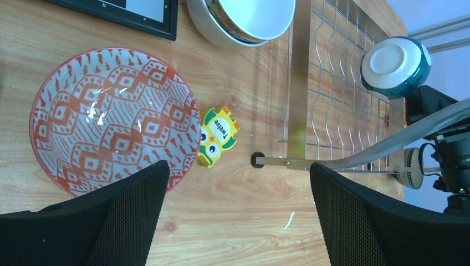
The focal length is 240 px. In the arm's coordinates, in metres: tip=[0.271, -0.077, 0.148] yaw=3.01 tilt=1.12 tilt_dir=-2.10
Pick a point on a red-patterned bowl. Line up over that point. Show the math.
Red-patterned bowl: pixel (115, 117)
Going straight down, the gripper lands at: (186, 163)
Error right in the image ≈ -0.051 m
Error up in the image ≈ 0.039 m
Image right, in the arm's axes = (cos(yaw), sin(yaw)) = (cos(3.01), sin(3.01)) = (-0.991, 0.131)
Image up, in the arm's axes = (-sin(yaw), cos(yaw)) = (-0.131, -0.991)
Move = error right * image right + error up * image up = -0.051 * (-0.991, 0.131) + 0.039 * (-0.131, -0.991) = (0.045, -0.045) m
New position = tip + move = (0.271, -0.077) + (0.045, -0.045) = (0.316, -0.122) m
Distance to move = sqrt(0.045^2 + (-0.045)^2) = 0.064 m
Lined up before the move (within 0.02 m)? 0.064 >= 0.02, so no
